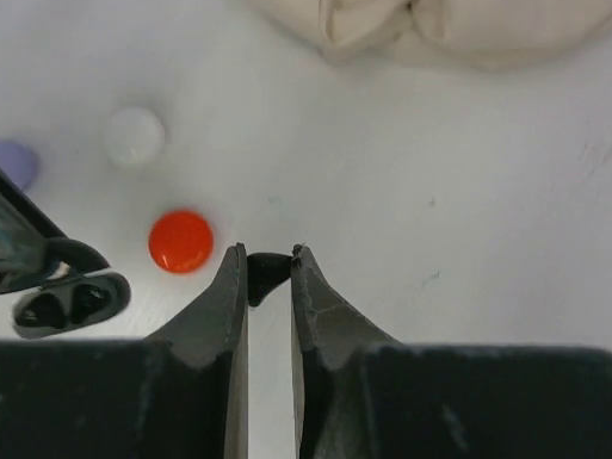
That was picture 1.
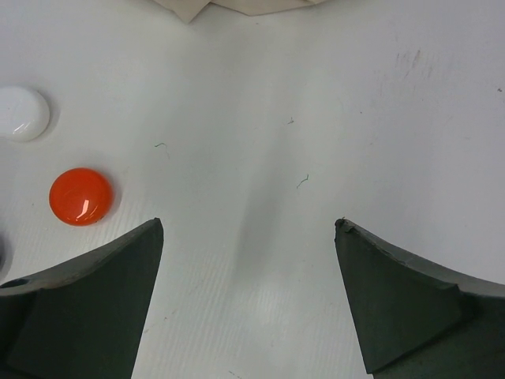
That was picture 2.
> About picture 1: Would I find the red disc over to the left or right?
left
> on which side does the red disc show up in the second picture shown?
left
